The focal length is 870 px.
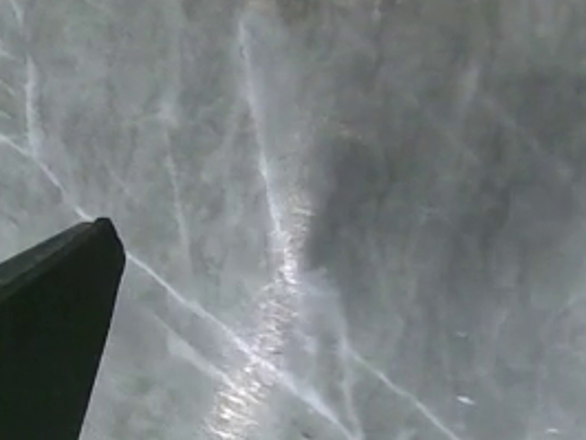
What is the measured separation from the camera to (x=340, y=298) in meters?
0.263

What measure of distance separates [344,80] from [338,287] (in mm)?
62

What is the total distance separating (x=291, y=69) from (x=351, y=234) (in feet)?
0.173

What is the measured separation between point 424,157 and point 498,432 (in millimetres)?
85

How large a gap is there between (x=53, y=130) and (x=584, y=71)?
16.3cm

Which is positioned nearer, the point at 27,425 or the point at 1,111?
the point at 27,425

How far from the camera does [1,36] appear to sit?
0.275 meters

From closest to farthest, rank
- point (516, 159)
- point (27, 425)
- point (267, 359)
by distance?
point (27, 425) < point (516, 159) < point (267, 359)

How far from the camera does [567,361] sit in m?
0.252

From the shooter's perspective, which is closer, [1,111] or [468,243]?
[468,243]

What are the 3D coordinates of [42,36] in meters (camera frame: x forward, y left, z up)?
(0.273, 0.077, 0.057)

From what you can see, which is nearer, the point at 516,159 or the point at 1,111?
the point at 516,159

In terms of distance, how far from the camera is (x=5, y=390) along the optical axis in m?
0.115

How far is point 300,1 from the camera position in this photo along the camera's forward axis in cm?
25.6

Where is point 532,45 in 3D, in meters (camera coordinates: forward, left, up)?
(0.244, -0.070, 0.051)

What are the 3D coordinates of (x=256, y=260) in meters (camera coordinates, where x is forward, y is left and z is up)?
(0.267, 0.010, -0.012)

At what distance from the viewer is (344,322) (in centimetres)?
26.4

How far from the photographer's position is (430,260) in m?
0.257

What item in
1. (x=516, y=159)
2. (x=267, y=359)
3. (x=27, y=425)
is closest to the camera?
(x=27, y=425)

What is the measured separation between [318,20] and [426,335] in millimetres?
100

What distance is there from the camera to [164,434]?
279mm

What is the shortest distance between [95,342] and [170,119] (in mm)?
132

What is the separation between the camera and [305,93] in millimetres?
258
